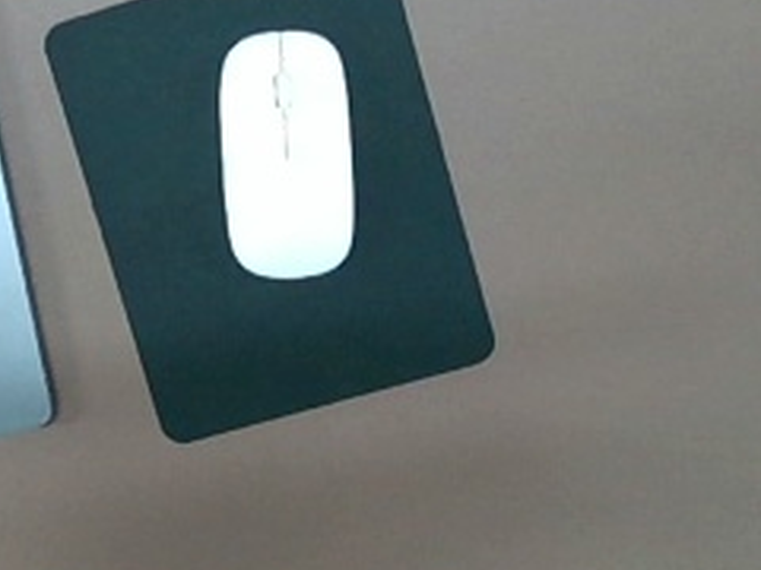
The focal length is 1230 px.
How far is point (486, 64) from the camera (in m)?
0.56
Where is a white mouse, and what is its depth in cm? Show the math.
Position in the image: (286, 112)
Opposite edges: (279, 32), (292, 278)
Size in pixels = √((292 - 279)² + (278 - 32)²) = 246 px
Physical size ≈ 11.4 cm
Distance from the camera = focal length · physical size / size in pixels = 1230 · 11.4 / 246 = 57.0 cm
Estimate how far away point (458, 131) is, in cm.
56.3
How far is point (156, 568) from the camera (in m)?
0.60
